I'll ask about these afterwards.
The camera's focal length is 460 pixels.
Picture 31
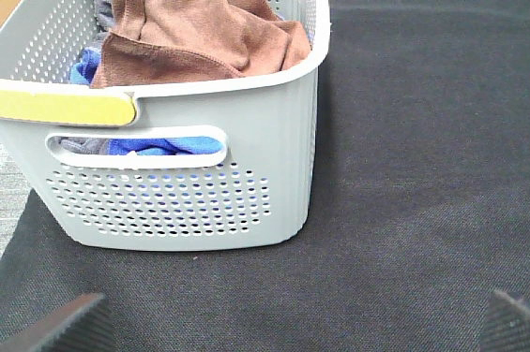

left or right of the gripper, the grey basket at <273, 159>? left
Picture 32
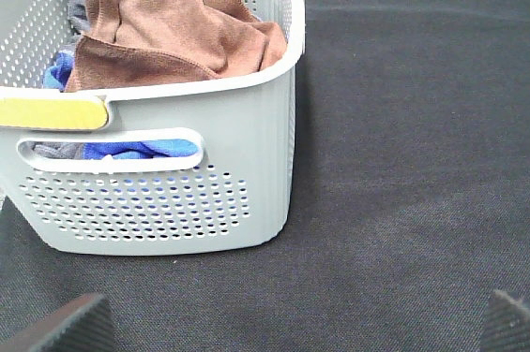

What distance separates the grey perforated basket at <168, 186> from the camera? 34.5cm
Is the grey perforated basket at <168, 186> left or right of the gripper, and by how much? 9.3cm to the left
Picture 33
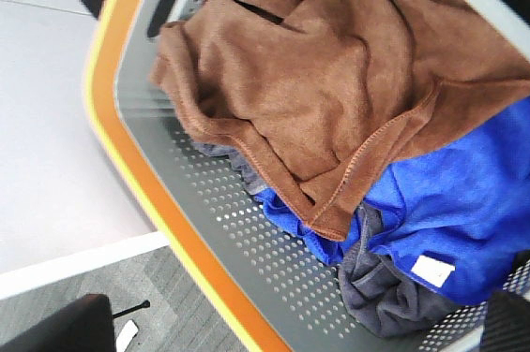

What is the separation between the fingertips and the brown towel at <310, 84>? 32.0cm
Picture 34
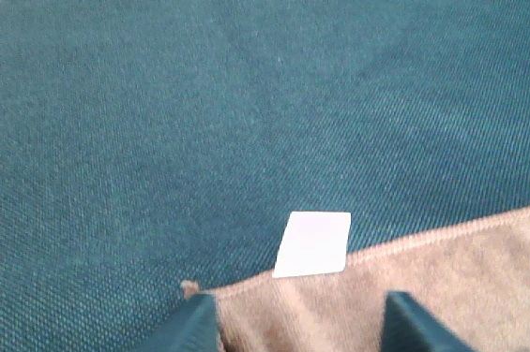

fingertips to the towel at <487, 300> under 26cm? yes
